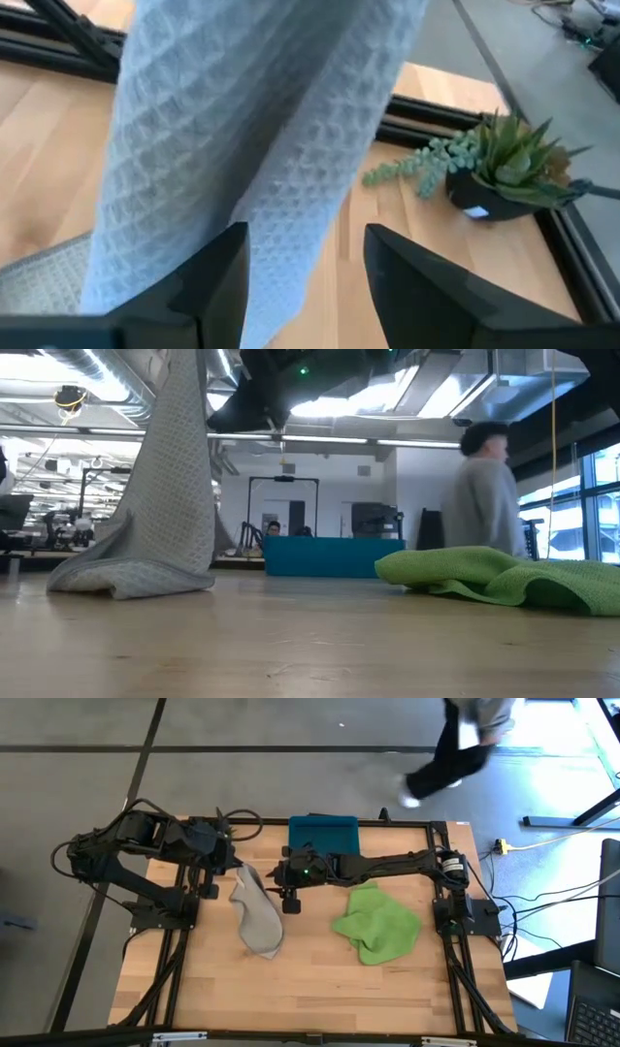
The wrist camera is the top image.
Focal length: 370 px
Q1. If the end effector should aim straight at the hanging cloth at (242, 114), what in-plane move is needed? In mm, please.
A1. left by 16 / up by 39

Q2. Fingertips to the small potted plant at (495, 165): how far? In mm, please.
A2. 311

Q3. How far away from the viewer does the hanging cloth at (242, 114) sit? In mm, please.
A3. 95

